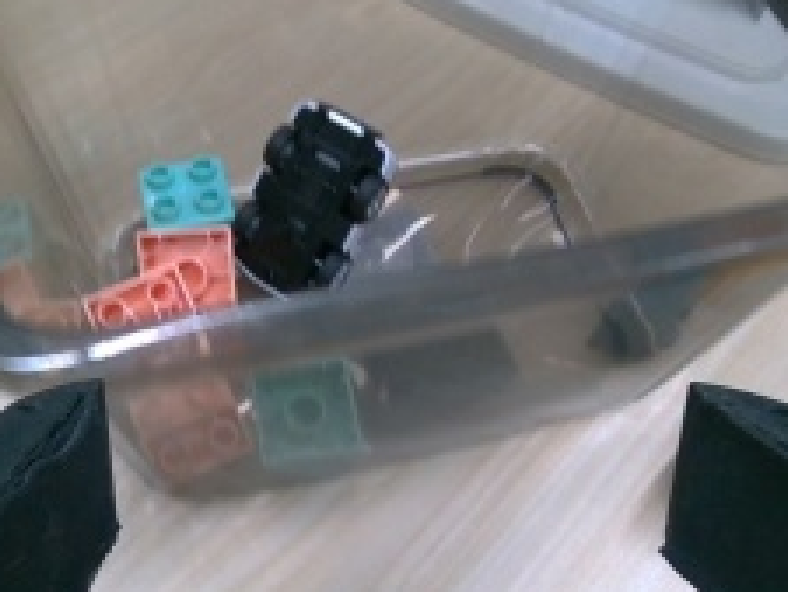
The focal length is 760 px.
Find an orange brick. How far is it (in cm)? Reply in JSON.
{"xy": [194, 250], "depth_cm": 26.2}
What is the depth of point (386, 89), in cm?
34.2
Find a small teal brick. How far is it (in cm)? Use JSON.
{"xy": [183, 187], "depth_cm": 28.1}
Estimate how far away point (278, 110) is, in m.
0.33
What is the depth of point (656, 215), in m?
0.32
